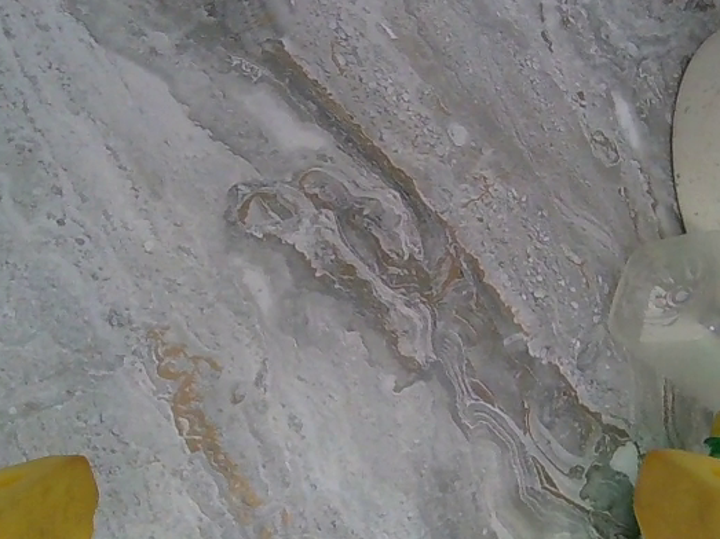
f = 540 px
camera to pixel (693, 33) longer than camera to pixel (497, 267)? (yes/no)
yes
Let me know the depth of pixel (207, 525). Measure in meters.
0.176 m
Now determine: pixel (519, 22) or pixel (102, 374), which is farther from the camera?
pixel (519, 22)
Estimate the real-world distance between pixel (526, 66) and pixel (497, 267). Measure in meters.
0.104 m
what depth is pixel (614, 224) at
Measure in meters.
0.280 m
